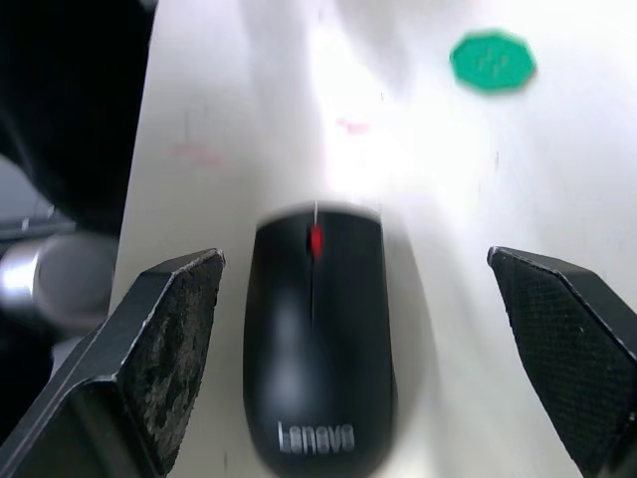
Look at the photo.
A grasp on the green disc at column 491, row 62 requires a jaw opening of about 4.3 cm.
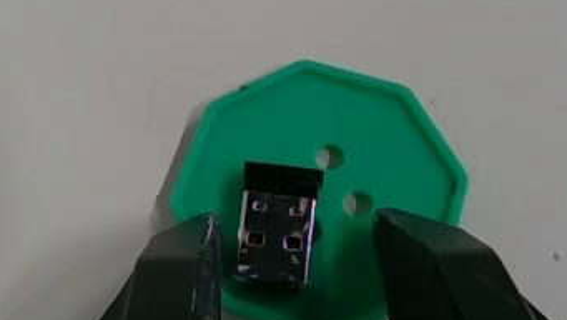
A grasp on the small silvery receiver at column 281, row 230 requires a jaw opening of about 1.1 cm.
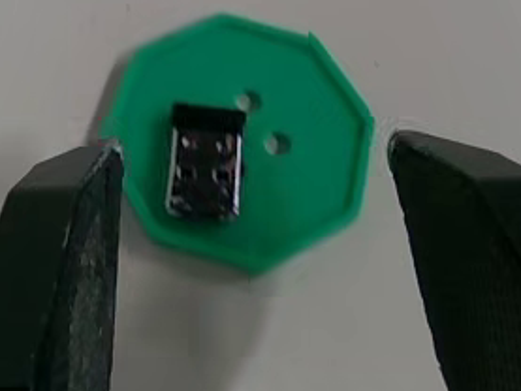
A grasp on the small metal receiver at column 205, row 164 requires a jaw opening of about 1.2 cm.
